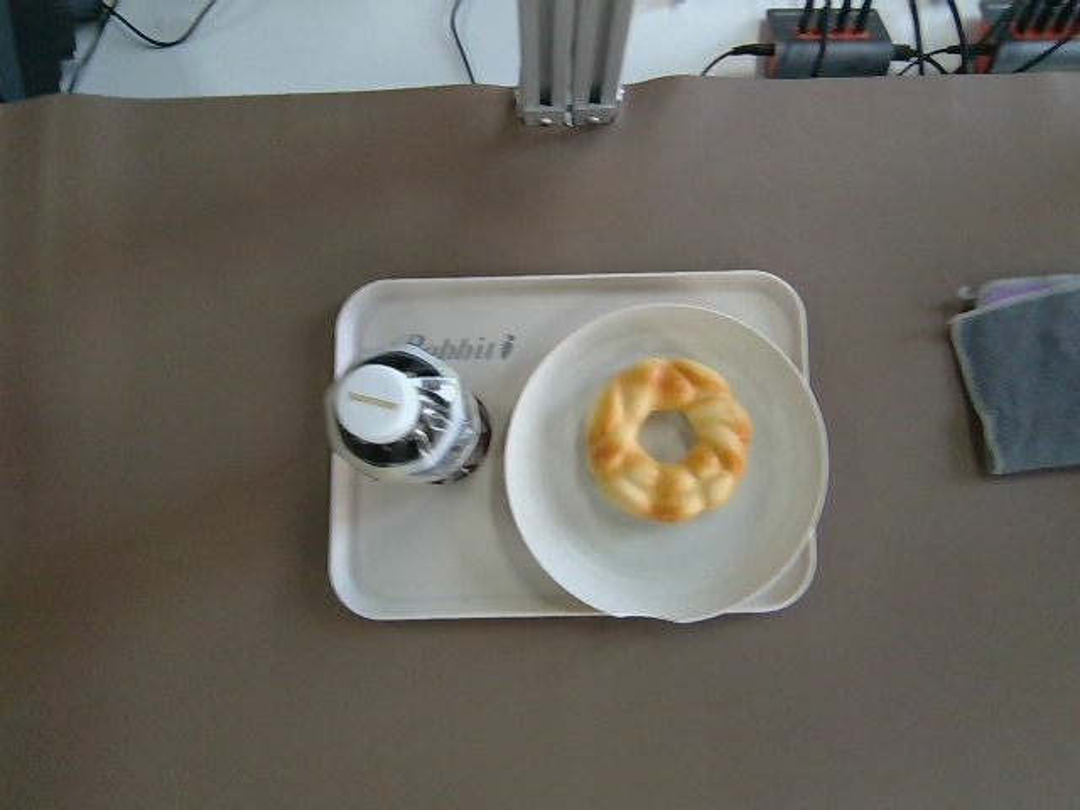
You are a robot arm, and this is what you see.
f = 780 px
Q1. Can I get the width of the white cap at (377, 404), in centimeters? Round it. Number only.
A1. 4

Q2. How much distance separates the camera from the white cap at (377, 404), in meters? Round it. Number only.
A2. 0.36

